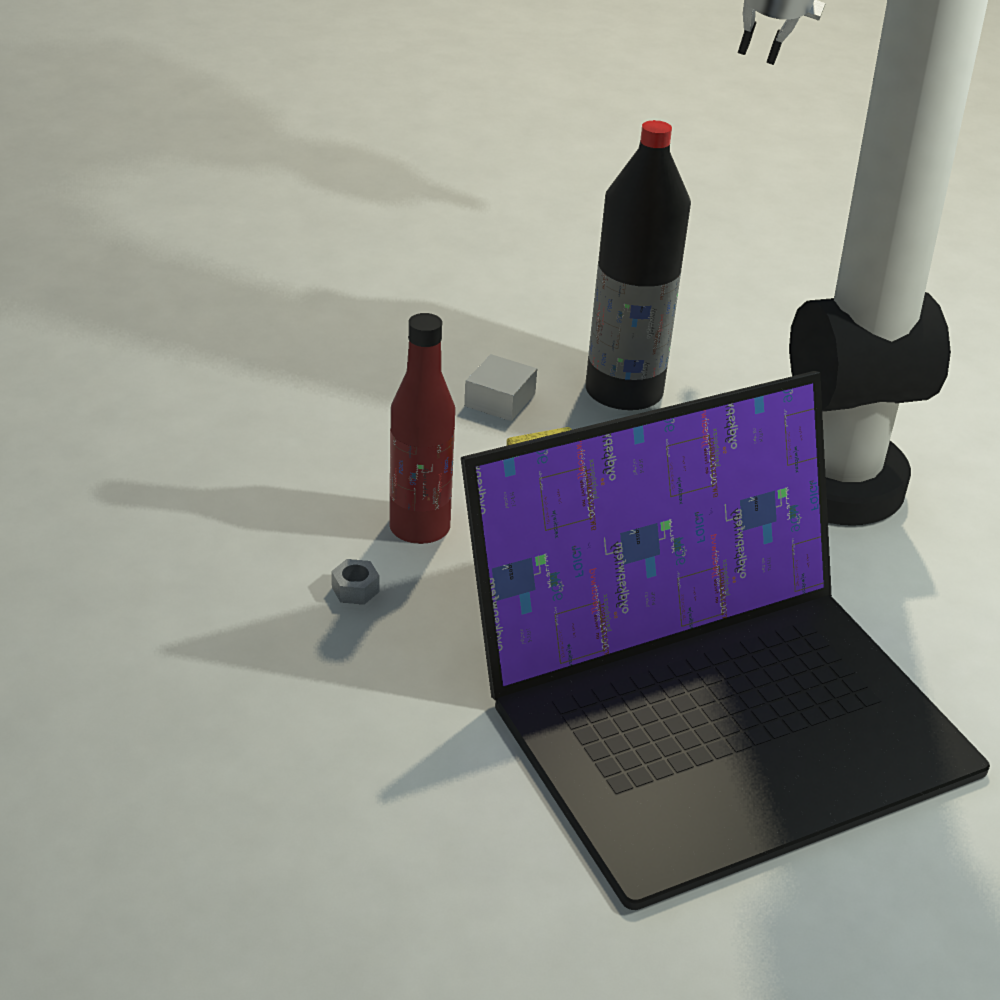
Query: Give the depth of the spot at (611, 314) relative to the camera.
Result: 5.3 ft or so.
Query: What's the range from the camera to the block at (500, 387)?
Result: Its depth is about 5.4 ft.
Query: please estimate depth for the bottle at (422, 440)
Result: That's 4.6 ft.
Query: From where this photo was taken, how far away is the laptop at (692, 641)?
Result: Roughly 4.5 ft from the viewpoint.
